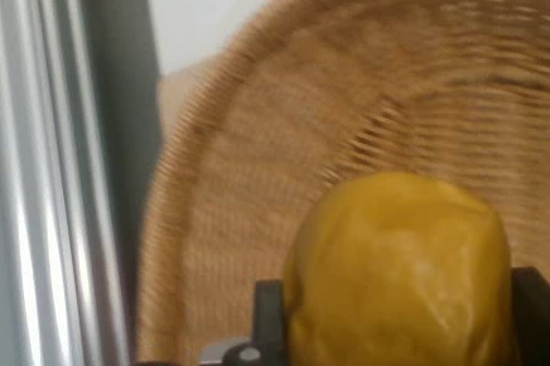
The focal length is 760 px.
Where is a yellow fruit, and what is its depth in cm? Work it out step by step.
Location: (403, 298)
Edge pixels: (287, 310), (510, 295)
Apparent size = sqrt((510 - 287)**2 + (310 - 295)**2) = 224 px
True size ~ 4.7 cm
Distance = focal length * true size / apparent size = 760 * 4.7 / 224 = 15.9 cm
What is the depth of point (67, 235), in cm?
61.1
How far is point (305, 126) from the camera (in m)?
0.367
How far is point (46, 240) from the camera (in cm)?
61.0
